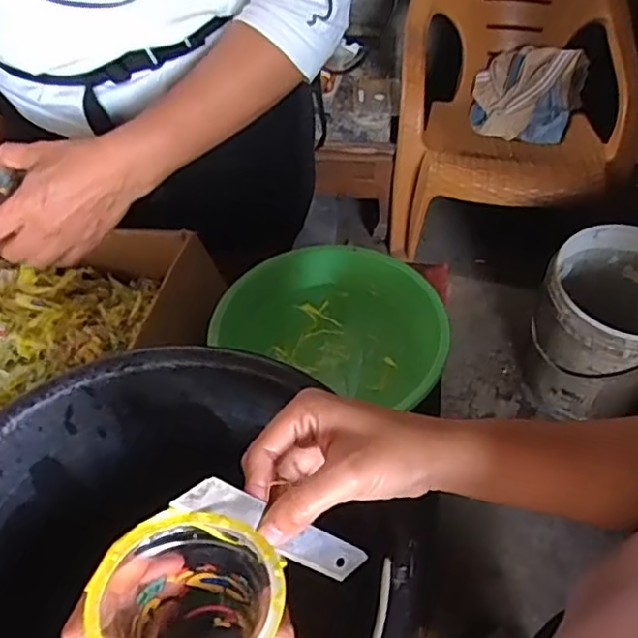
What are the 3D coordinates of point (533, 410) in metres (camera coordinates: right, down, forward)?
(0.508, 0.214, 1.422)

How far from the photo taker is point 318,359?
2.155 ft

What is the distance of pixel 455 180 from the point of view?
144.6 centimetres

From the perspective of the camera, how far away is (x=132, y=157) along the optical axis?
0.557 m

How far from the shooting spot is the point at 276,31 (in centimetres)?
55.9

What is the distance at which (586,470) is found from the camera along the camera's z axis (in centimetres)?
33.4

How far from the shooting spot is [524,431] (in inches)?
13.13

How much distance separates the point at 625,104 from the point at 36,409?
1.551 m

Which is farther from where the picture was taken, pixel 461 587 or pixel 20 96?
pixel 461 587

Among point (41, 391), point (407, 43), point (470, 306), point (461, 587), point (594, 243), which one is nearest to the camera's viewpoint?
point (41, 391)

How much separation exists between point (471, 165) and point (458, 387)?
0.534 m

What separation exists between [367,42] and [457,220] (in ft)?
1.787

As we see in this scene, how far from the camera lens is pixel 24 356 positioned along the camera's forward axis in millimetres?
652

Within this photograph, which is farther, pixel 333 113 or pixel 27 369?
pixel 333 113

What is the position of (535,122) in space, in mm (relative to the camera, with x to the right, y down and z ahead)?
(592, -534, 1670)

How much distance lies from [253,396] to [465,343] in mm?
1186

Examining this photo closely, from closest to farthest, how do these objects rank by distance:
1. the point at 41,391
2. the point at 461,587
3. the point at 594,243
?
1. the point at 41,391
2. the point at 461,587
3. the point at 594,243

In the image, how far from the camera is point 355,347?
67.1cm

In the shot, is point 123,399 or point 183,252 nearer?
point 123,399

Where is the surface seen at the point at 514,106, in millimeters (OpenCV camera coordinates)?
(539, -580, 1691)

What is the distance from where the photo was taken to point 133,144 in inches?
21.77

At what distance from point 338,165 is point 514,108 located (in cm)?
54.1

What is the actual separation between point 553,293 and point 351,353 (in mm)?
698
